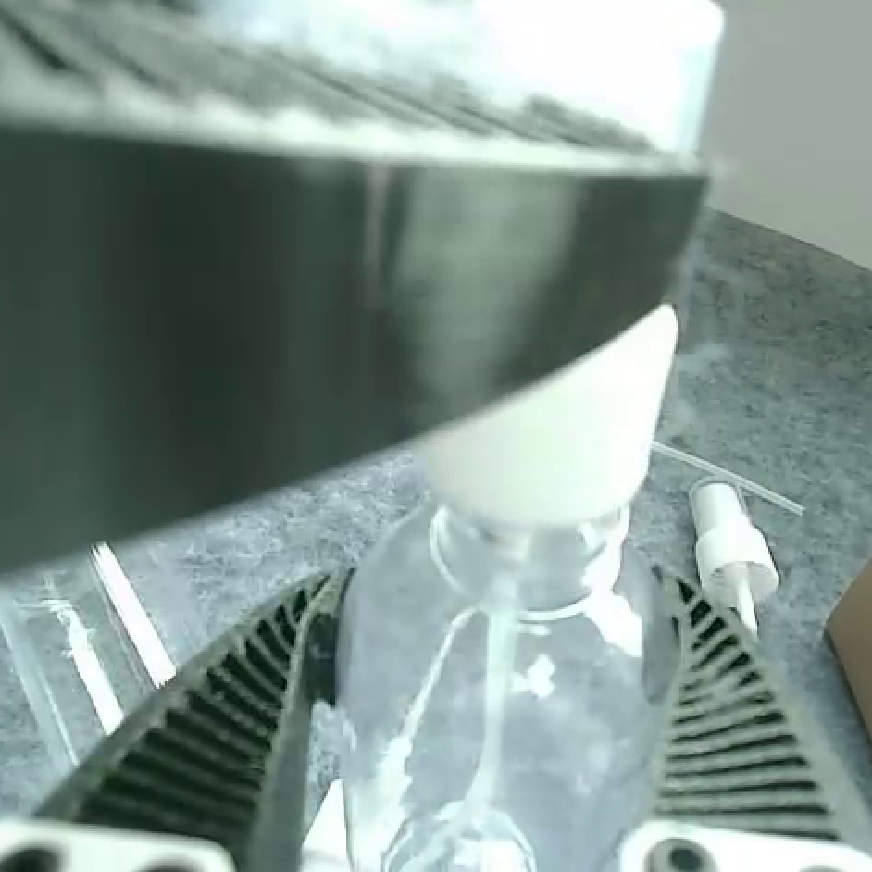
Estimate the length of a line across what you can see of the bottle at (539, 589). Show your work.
Real size ~ 3.9 cm
Opposite edges: (348, 589), (658, 589)
Apparent size = 658 - 348 = 310 px
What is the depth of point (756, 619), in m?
0.27
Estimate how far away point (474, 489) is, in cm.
8.0
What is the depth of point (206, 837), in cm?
7.8
